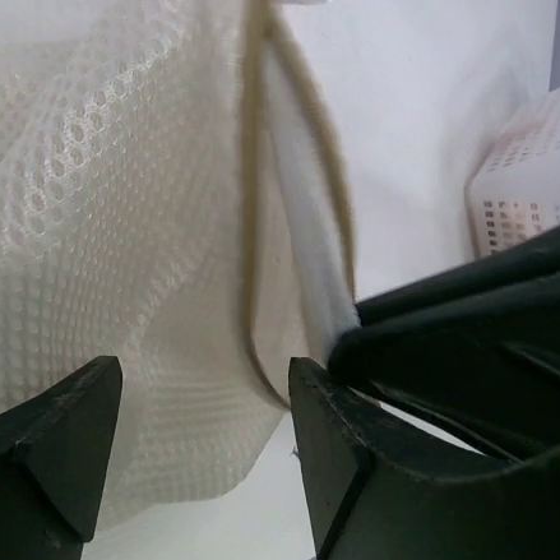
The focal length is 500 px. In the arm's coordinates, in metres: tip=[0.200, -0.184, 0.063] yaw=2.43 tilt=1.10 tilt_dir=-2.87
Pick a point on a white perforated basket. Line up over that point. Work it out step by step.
White perforated basket: pixel (538, 153)
Going straight down, the gripper lands at: (131, 356)
Offset right in the picture ~ 0.376 m
Offset up in the picture ~ 0.132 m
Picture right, in the arm's axes = (cos(yaw), sin(yaw)) = (cos(2.43), sin(2.43)) = (-0.757, 0.653)
Picture up, in the arm's axes = (-sin(yaw), cos(yaw)) = (-0.653, -0.757)
Move = offset right * picture right + offset up * picture up = 0.376 * (-0.757, 0.653) + 0.132 * (-0.653, -0.757) = (-0.371, 0.146) m
Goal = tip + move = (0.200, -0.184) + (-0.371, 0.146) = (-0.171, -0.038) m
Length of the move = sqrt((-0.371)**2 + 0.146**2) = 0.399 m
Lined up before moving (within 0.02 m)? 0.399 >= 0.02, so no
